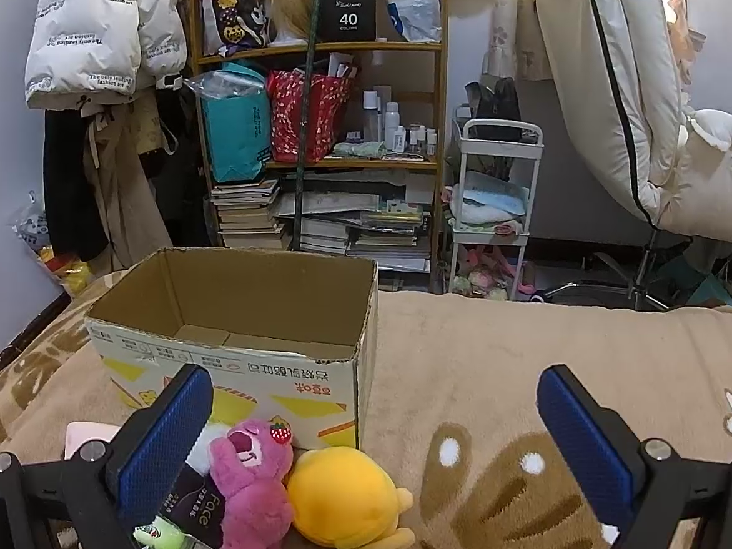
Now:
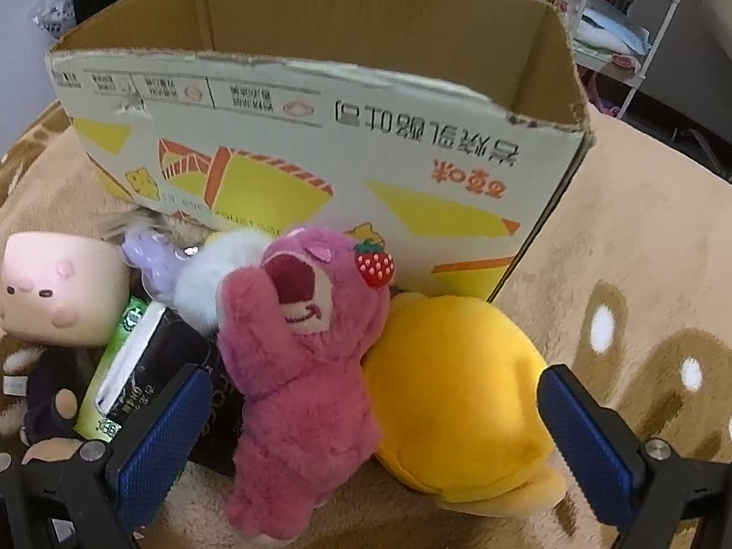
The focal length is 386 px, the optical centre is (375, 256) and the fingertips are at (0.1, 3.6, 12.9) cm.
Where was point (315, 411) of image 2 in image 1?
[258, 497]
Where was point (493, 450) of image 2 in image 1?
[353, 515]
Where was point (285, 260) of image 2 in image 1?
[237, 434]
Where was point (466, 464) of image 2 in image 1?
[343, 526]
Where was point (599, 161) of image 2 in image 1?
[447, 340]
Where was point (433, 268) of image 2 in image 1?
[318, 434]
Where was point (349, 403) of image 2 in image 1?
[275, 495]
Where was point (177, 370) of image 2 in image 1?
[188, 492]
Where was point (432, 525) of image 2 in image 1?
out of view
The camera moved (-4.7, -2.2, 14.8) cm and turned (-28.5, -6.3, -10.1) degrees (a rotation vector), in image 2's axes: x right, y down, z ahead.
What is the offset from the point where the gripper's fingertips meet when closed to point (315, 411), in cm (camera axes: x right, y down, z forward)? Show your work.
Same point in image 1: (258, 497)
Lens distortion: too large to triangulate
Depth by eye ≈ 10.9 cm
Right of the camera ≈ -1.8 cm
Down from the camera ≈ 4.7 cm
Offset = (right, down, depth) − fingertips = (-1.8, 4.7, 10.9) − (0.1, 3.6, 12.9) = (-1.9, 1.1, -2.0) cm
Between the fingers? yes
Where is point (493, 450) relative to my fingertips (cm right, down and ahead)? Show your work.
Same point in image 1: (353, 515)
Lens distortion: too large to triangulate
Depth by eye ≈ 11.8 cm
Right of the camera ≈ 4.1 cm
Down from the camera ≈ 6.7 cm
Offset = (right, down, depth) − fingertips = (4.1, 6.7, 11.8) − (0.1, 3.6, 12.9) = (4.0, 3.1, -1.1) cm
Between the fingers? no
